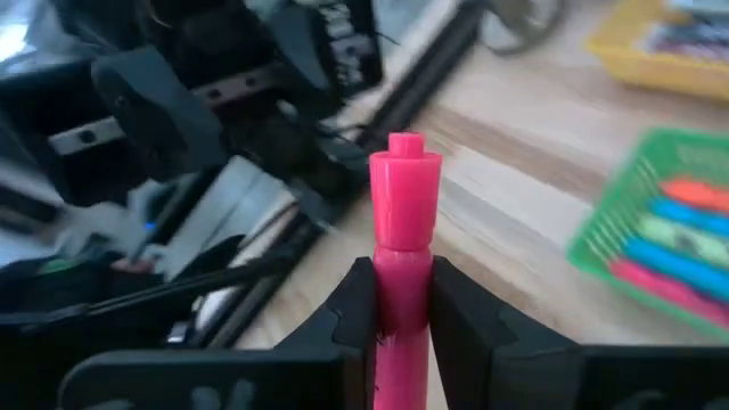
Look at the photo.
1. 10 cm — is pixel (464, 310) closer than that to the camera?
Yes
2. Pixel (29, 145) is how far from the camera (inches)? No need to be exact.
6 in
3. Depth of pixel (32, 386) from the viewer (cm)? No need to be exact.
42 cm
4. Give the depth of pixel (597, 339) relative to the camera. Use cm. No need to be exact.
26 cm
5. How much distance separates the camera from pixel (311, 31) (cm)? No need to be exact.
18 cm
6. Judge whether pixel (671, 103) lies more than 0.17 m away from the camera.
Yes
